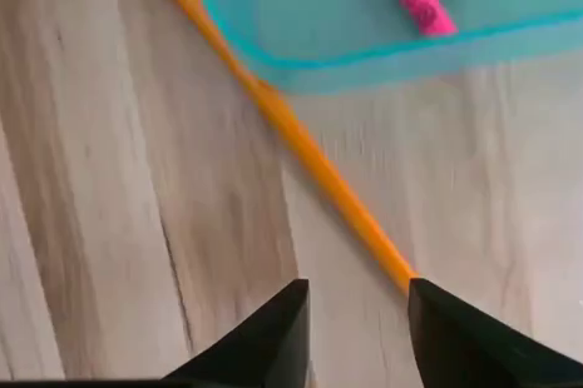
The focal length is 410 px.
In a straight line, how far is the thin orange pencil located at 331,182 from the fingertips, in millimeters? About 51 millimeters from the thin orange pencil located at 331,182.
